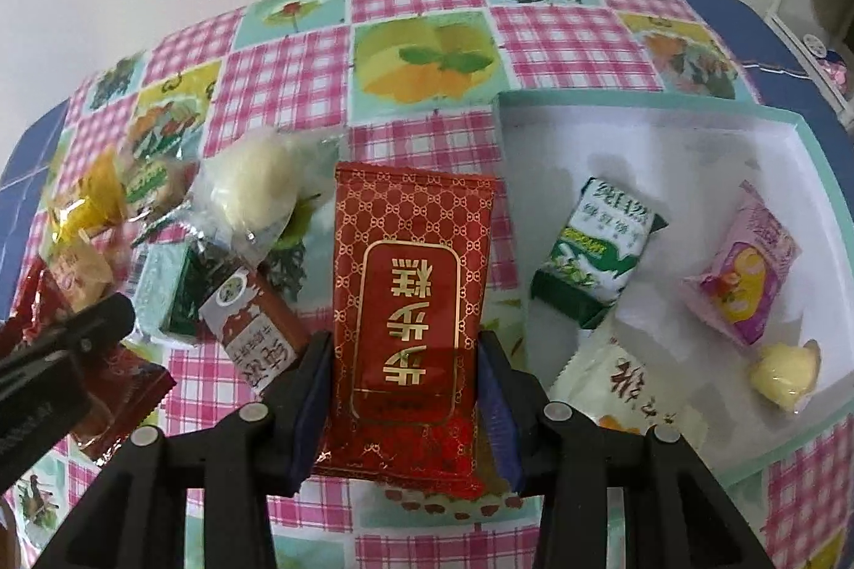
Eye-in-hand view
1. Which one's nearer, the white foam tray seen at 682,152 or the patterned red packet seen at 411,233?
The nearer one is the patterned red packet.
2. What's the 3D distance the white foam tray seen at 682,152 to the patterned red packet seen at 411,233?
About 0.214 m, straight-line.
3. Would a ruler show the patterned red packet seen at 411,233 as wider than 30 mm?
yes
